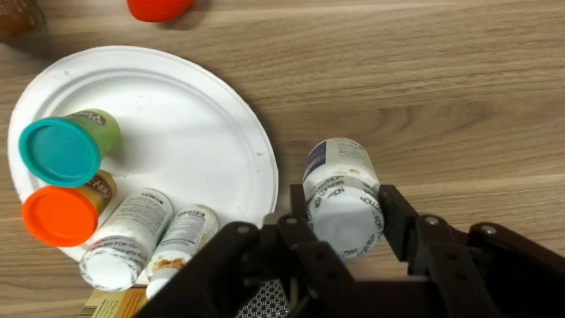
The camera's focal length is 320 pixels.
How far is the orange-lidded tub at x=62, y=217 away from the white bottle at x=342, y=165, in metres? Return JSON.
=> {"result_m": 0.213}
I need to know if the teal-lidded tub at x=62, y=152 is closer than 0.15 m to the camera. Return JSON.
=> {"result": false}
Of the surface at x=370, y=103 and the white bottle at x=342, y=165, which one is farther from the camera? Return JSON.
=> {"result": "surface at x=370, y=103"}
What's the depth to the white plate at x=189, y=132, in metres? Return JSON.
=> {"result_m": 0.275}
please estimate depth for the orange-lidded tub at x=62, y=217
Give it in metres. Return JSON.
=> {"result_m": 0.243}
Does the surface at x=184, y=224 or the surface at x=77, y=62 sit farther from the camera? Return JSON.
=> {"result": "surface at x=184, y=224"}
